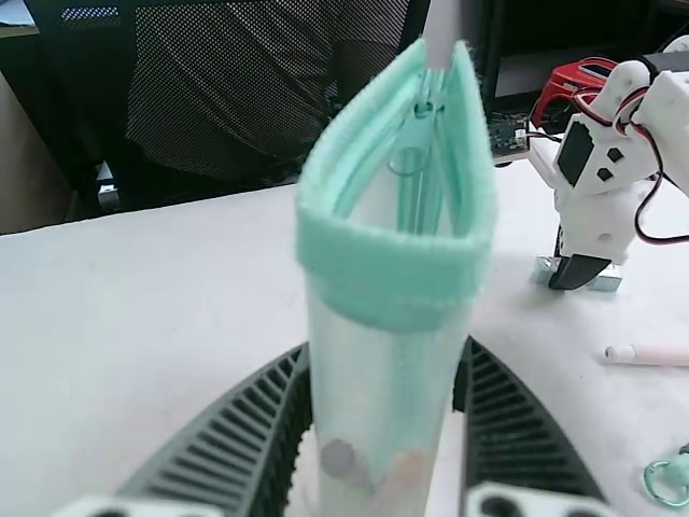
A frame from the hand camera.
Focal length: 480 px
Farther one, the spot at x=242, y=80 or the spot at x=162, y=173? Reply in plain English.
The spot at x=162, y=173 is deeper.
